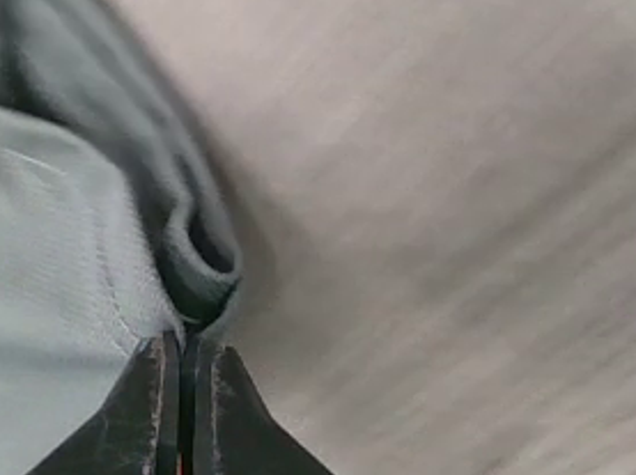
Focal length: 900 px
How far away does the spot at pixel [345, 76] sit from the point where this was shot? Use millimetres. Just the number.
170
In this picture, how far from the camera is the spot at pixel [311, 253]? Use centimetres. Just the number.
17.8
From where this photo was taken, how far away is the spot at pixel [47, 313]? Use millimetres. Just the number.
218
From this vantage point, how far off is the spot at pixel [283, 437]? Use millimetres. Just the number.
101
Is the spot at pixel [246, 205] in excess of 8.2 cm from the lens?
Yes
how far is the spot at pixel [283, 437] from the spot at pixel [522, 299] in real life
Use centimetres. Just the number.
7.2
